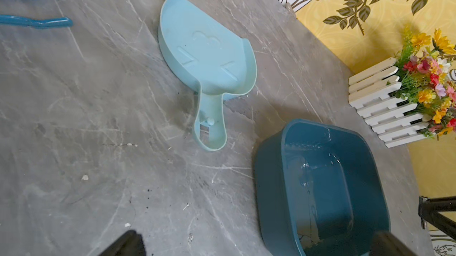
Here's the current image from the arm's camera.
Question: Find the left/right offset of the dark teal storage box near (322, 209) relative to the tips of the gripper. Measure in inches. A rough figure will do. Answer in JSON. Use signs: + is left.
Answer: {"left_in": -4}

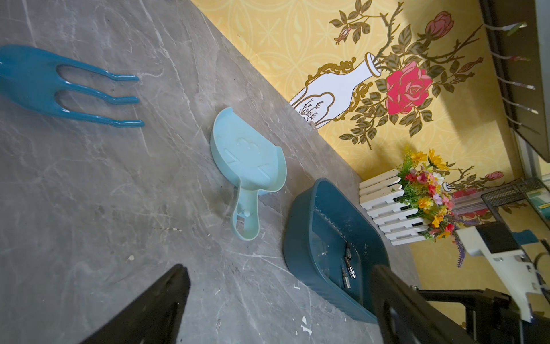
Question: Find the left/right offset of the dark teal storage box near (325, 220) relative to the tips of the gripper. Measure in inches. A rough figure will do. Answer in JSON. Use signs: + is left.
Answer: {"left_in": -4}

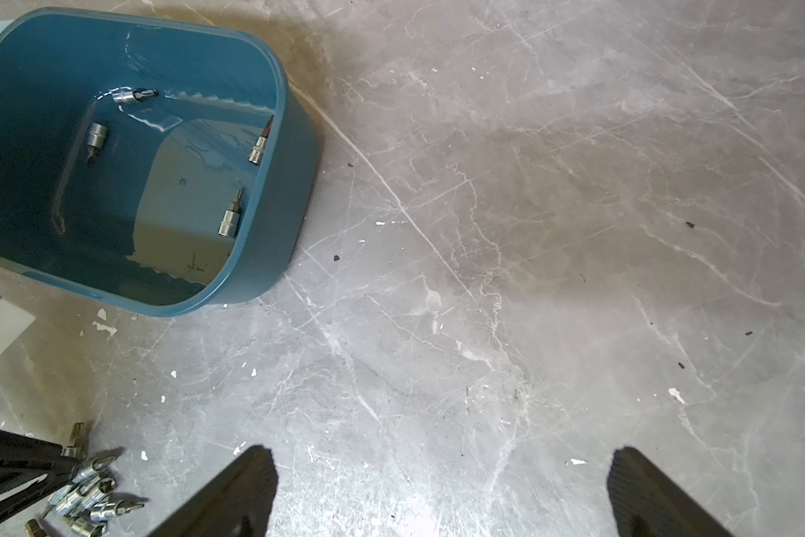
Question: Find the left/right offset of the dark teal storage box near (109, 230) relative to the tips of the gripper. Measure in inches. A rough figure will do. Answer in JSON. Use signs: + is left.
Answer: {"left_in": 10}

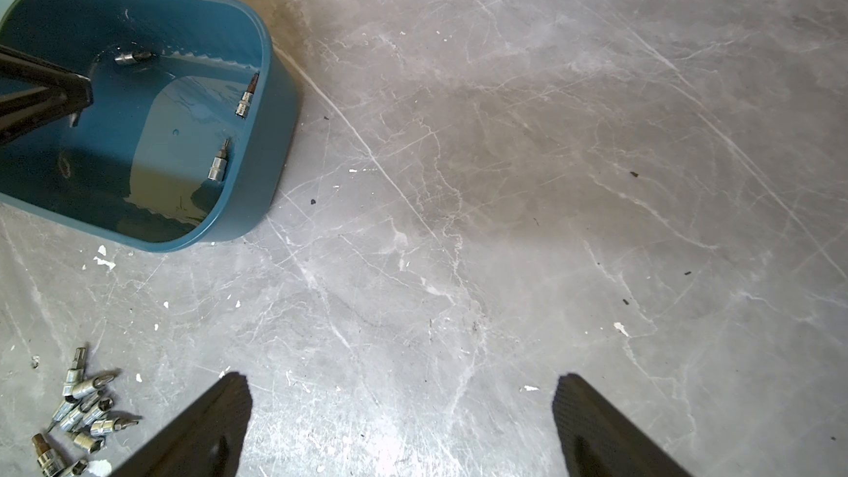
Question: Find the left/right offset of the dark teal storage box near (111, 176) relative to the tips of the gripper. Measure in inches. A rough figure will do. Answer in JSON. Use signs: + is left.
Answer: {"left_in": 10}

